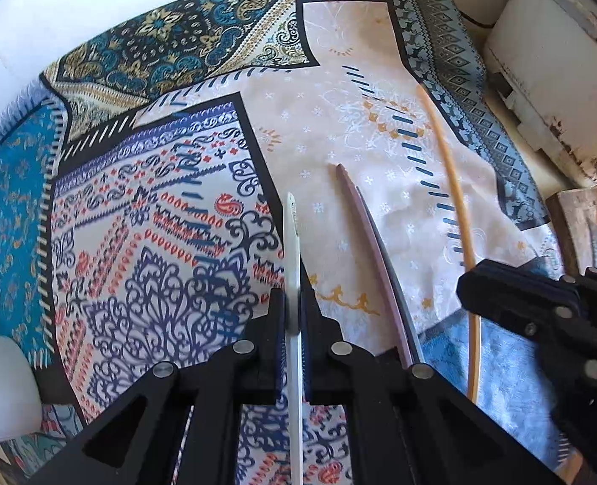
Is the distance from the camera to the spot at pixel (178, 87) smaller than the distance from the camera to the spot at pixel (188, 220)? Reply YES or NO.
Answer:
NO
